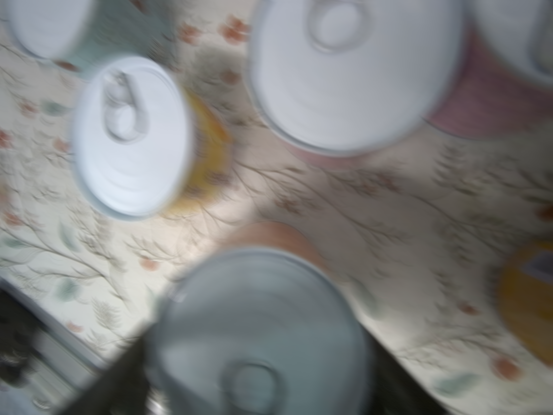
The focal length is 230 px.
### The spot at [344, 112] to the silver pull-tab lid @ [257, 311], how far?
Around 7.4 cm, point to point.

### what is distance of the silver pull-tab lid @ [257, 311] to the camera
I'd say 7.6 cm.

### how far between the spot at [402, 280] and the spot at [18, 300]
Roughly 34.7 cm.

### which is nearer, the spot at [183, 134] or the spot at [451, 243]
That would be the spot at [183, 134].

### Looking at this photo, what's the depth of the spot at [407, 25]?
Roughly 8.4 cm.

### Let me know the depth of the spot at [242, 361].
Somewhere near 7.8 cm.

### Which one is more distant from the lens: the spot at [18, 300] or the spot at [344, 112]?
The spot at [18, 300] is more distant.

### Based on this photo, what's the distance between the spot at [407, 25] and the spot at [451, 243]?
Roughly 10.8 cm.

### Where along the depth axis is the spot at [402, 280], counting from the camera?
Close to 14.5 cm.

